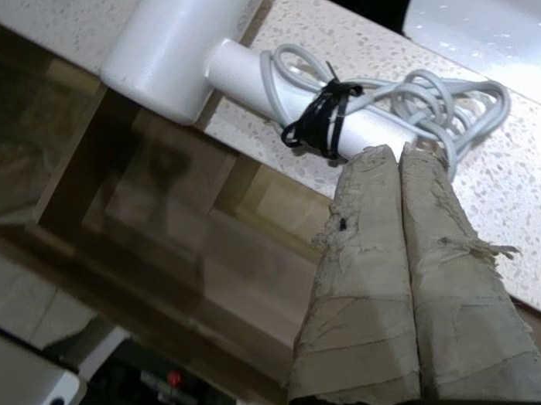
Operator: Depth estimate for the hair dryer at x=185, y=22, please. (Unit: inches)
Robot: 13.2
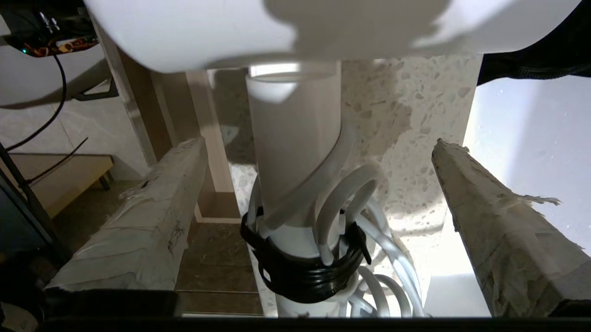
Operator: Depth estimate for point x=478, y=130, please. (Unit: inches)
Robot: 11.2
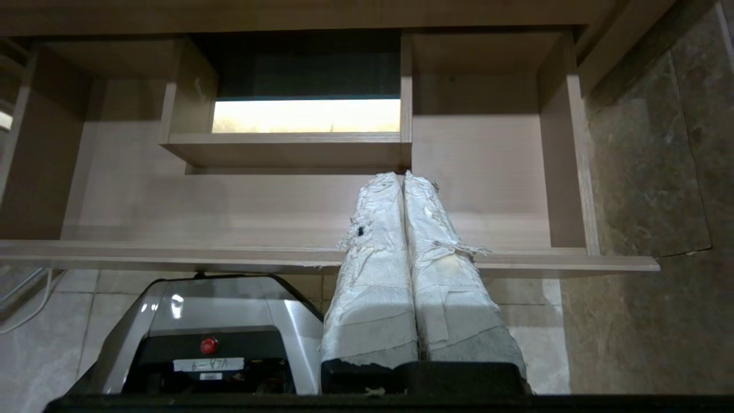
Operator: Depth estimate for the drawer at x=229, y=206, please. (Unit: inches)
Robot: 27.8
